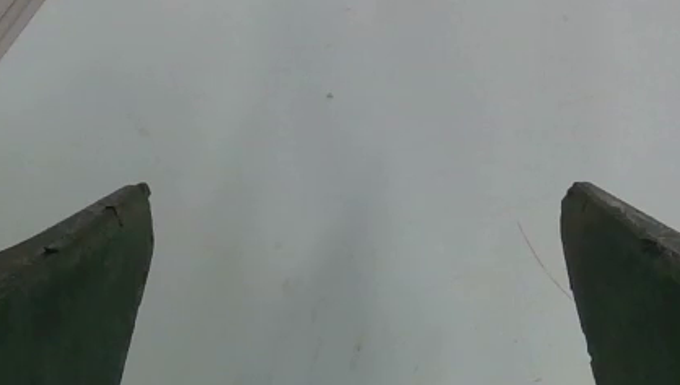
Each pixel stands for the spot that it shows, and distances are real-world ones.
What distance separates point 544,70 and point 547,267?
3.65 inches

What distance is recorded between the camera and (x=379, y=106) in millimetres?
292

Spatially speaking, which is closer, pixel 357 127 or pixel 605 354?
pixel 605 354

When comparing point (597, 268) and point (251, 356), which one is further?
point (251, 356)

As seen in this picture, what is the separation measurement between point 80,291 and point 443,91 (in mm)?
207

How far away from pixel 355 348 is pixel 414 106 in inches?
4.08

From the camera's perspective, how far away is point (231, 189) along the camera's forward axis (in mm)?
274

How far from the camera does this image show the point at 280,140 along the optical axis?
284 mm

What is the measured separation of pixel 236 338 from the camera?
0.810ft

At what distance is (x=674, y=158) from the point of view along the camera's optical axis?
27.8 cm

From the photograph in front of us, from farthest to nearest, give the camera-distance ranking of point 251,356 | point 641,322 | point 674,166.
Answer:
1. point 674,166
2. point 251,356
3. point 641,322

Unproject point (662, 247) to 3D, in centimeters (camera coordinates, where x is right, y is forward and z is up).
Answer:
(5.0, 10.7, -0.8)

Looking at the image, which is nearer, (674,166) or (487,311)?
(487,311)

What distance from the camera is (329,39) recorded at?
0.309m

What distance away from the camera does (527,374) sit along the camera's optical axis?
0.240 m

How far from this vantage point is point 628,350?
11.2 centimetres

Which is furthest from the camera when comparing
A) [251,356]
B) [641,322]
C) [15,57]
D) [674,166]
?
[15,57]

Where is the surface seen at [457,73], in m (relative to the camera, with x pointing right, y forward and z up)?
(0.051, 0.299, 0.052)

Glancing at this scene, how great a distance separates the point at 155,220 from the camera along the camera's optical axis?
0.880 feet

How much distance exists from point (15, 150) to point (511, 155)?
7.84 inches

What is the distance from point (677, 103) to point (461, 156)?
3.90 inches

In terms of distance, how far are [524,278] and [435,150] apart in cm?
6.1

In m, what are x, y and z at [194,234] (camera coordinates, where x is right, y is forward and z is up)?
(-0.054, 0.265, -0.015)
